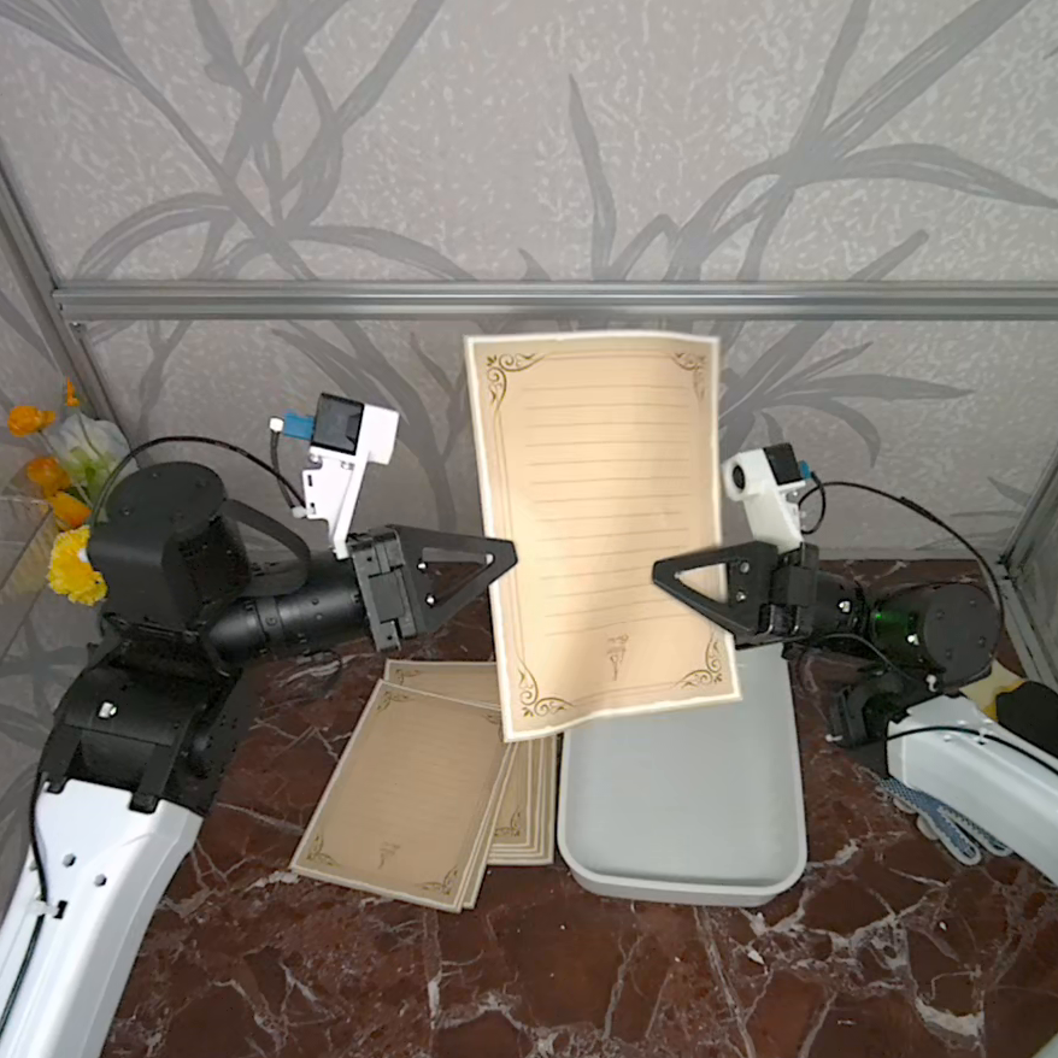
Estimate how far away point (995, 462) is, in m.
1.16
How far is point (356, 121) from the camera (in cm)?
84.8
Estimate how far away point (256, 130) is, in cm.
84.8
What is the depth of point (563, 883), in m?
0.93
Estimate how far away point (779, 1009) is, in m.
0.85
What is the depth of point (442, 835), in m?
0.96
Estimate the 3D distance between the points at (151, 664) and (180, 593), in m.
0.06
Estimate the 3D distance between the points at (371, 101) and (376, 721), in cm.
64.9
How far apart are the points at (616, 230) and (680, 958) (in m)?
0.75
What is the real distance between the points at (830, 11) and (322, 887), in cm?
95.9
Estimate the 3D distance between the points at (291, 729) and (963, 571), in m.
0.92
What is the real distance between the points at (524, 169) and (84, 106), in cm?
41.3
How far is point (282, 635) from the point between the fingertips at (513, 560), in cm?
14.5
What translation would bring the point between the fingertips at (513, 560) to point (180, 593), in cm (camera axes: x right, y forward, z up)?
-16.0, -11.3, -2.5
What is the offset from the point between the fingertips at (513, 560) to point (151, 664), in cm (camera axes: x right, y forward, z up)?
-19.2, -7.3, -6.2
